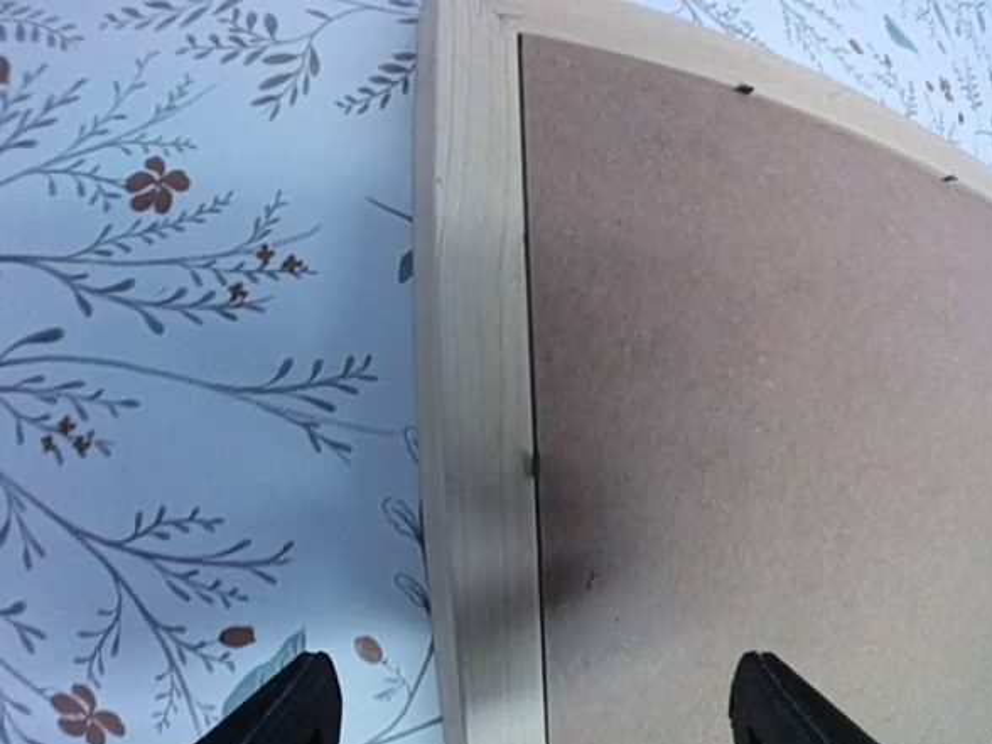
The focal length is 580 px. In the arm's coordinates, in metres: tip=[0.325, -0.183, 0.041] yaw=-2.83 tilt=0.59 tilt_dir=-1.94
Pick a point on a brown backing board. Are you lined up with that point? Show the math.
Brown backing board: at (803, 350)
Going straight down, the gripper lands at: (490, 635)
Error right in the image ≈ 0.094 m
Error up in the image ≈ 0.064 m
Image right, in the arm's axes = (cos(yaw), sin(yaw)) = (cos(-2.83), sin(-2.83)) = (-0.952, -0.307)
Image up, in the arm's axes = (-sin(yaw), cos(yaw)) = (0.307, -0.952)
Move = error right × image right + error up × image up = 0.094 × (-0.952, -0.307) + 0.064 × (0.307, -0.952) = (-0.070, -0.090) m
Target = tip + move = (0.325, -0.183) + (-0.070, -0.090) = (0.255, -0.273) m
Length of the move = √((-0.070)² + (-0.090)²) = 0.114 m
Lined up (within 0.02 m)? 0.114 ≥ 0.02, so no
